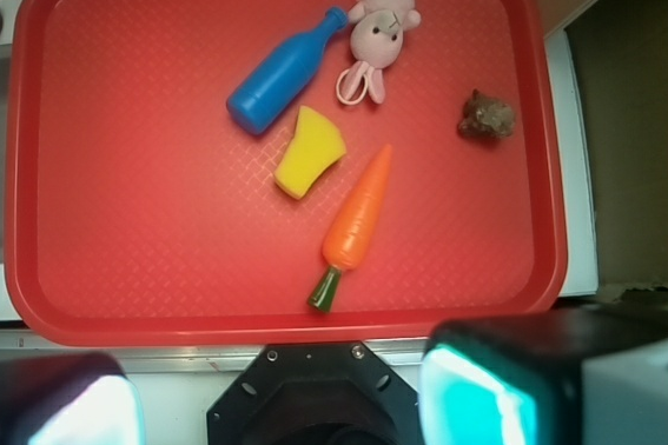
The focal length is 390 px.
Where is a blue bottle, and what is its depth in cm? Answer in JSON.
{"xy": [279, 74], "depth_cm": 26.7}
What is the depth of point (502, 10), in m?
0.298
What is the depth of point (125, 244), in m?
0.284
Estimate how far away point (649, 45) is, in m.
0.237
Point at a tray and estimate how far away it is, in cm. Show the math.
Pixel: (139, 248)
Endpoints: (7, 149), (556, 149)
Size in the image = 556 - 7 = 549 px
Physical size: about 40.8 cm
Depth = focal length * physical size / size in the image = 390 * 40.8 / 549 = 29.0 cm
